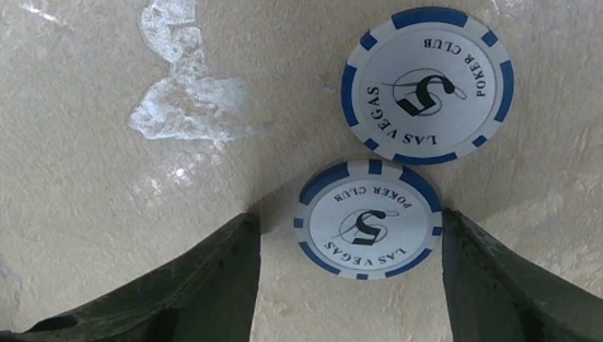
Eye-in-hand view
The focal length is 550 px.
1. Is the distance from the camera to pixel <237, 214> smaller than the distance from the camera to pixel <138, 284>? (Y/N)
N
2. Where along the depth axis is pixel <379, 299>, counting from the camera? I need it in cm.
16.8 centimeters
3. Depth to pixel <450, 162>, please. I need it in cm.
13.9 centimeters
4. I'm trying to figure out how much farther back pixel <286, 208> is than pixel <537, 19>. Any idea? I need it in cm.
3.6 centimeters
5. Tell me how far it is between pixel <379, 299> and pixel <138, 284>. I need it in cm.
9.0 centimeters
6. Please give distance of pixel <286, 208> from pixel <450, 162>. I need it in cm.
4.5 centimeters
7. Guess how far pixel <71, 285> is from the lens. I need it in cm.
17.3 centimeters
8. Between pixel <237, 214> and pixel <537, 19>, how far is it? I need it in cm.
9.1 centimeters
